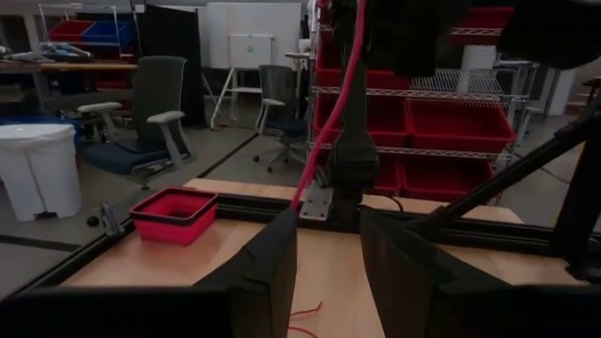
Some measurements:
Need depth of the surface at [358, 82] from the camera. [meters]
0.50 metres
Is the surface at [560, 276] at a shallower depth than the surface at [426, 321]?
no
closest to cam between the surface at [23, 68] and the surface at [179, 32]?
the surface at [23, 68]
